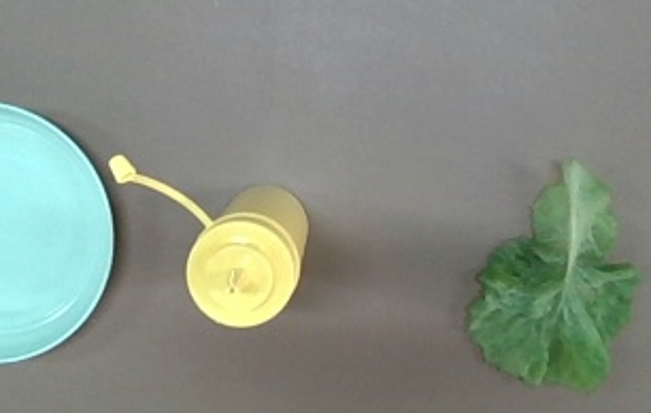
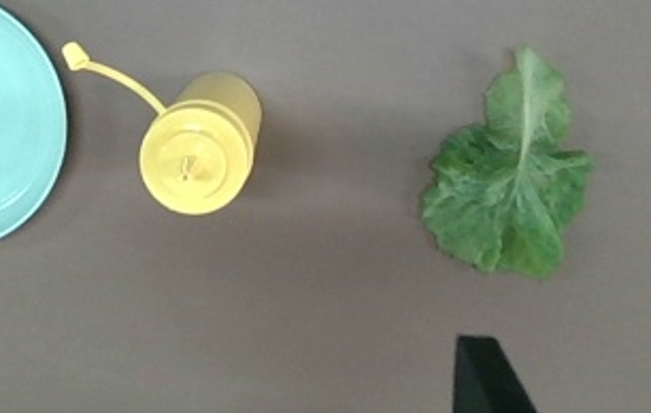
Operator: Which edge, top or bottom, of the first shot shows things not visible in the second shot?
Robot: top
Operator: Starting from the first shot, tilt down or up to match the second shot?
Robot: down
